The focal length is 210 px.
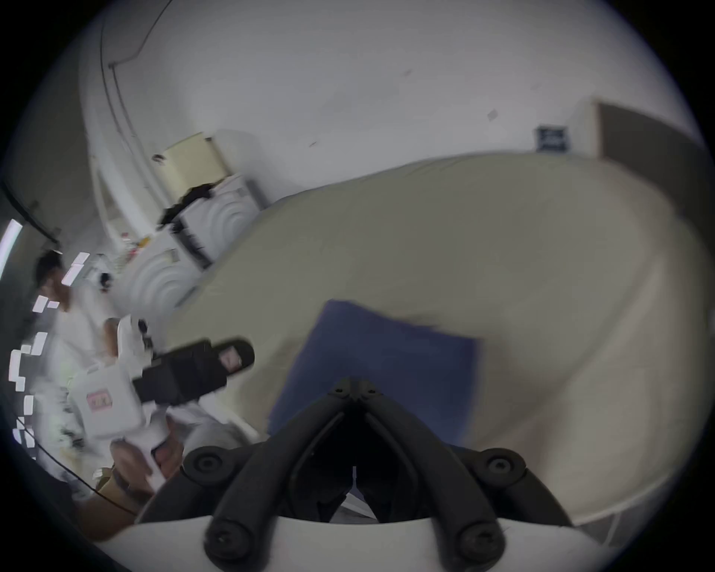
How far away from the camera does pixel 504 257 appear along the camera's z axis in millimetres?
294

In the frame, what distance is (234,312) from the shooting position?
502mm

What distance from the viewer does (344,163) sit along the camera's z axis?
1104 millimetres

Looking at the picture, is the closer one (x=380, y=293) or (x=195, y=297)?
(x=380, y=293)

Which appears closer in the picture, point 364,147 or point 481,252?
point 481,252

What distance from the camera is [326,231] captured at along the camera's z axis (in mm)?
619

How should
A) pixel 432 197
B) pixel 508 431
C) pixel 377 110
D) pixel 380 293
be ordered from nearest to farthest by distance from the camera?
pixel 508 431 < pixel 380 293 < pixel 432 197 < pixel 377 110

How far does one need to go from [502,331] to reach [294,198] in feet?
4.156

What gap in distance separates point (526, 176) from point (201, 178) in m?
1.836

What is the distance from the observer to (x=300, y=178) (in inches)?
50.02

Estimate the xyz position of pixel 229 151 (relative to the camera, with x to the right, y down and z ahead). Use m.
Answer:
(-0.989, -1.045, 1.228)

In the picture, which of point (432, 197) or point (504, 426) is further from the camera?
point (432, 197)

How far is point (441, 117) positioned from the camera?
0.745 m

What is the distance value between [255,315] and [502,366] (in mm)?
476

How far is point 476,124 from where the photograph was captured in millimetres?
702

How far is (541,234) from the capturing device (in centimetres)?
29.0

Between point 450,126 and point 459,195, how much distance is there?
0.614m

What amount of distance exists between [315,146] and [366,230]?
92.4 cm

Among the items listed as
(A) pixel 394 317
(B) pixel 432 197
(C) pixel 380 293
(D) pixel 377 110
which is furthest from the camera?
(D) pixel 377 110

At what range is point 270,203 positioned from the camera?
1520 mm

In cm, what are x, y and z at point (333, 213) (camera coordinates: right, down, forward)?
(-8.4, -25.5, 70.9)

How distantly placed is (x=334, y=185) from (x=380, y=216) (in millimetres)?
652

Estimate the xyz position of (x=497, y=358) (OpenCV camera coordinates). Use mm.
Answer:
(160, 83, 199)
